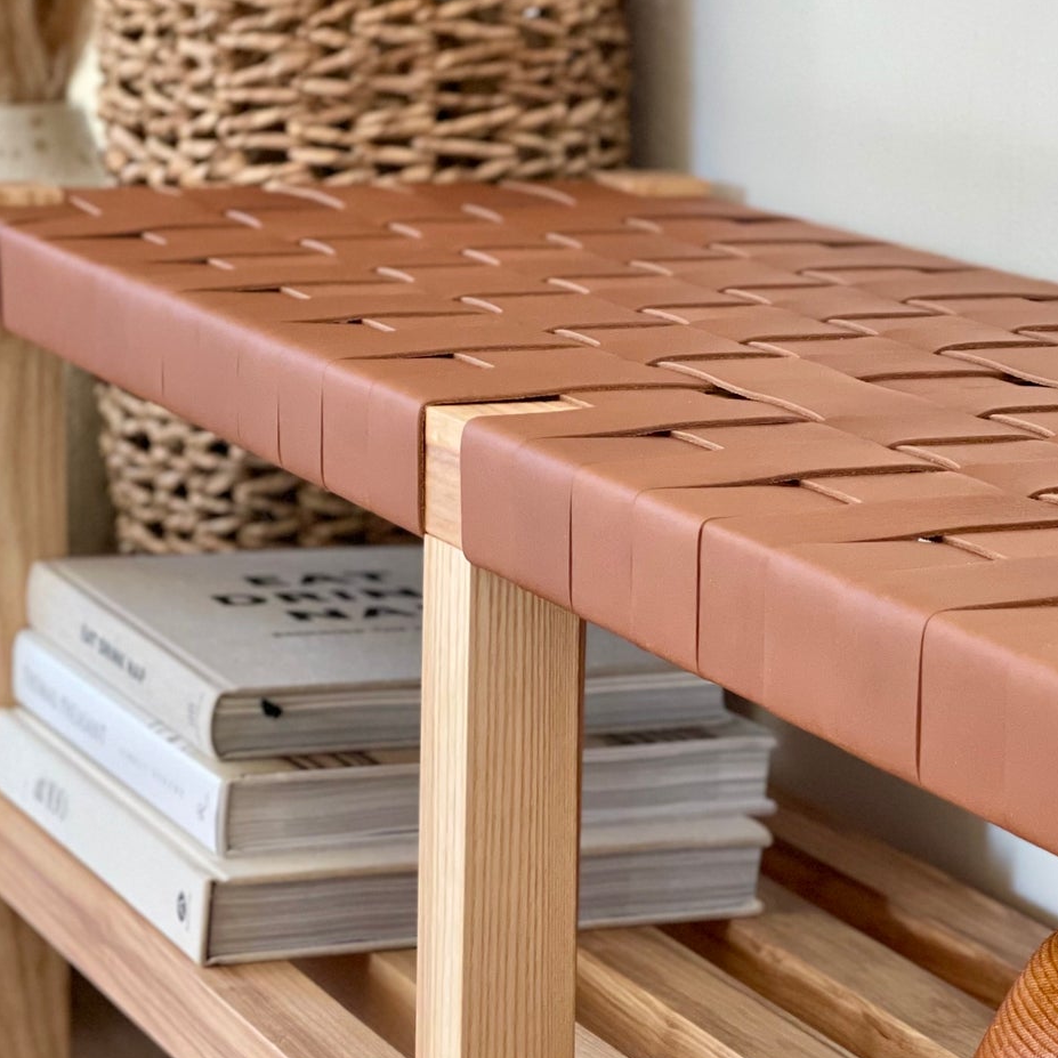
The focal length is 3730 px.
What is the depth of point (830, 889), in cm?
165.8
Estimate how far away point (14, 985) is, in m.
1.821
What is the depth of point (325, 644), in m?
1.631
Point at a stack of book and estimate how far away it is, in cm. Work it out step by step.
Position in the image: (320, 752)
Endpoints: (3, 712), (761, 812)
Size in the image = √((761 - 3)² + (812 - 712)²) = 765 px
Actual size ≈ 32.8 cm
Depth = focal length × actual size / size in the image = 3730 × 32.8 / 765 = 159.9 cm
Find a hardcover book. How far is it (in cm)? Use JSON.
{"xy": [333, 874], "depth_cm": 156.0}
